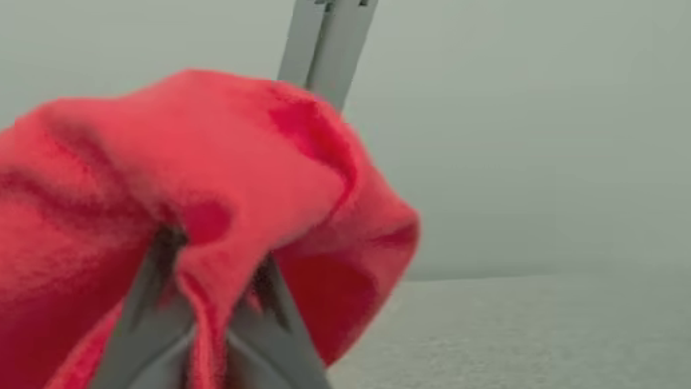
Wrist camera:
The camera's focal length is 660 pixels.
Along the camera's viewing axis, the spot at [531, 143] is 77.9 centimeters out.
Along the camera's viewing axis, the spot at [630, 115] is 81.2 centimeters out.
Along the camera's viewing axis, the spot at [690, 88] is 82.3 centimeters out.
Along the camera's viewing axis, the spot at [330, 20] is 60.3 centimeters out.
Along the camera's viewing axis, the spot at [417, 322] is 43.3 centimeters out.
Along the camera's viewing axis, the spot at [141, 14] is 52.6 centimeters out.
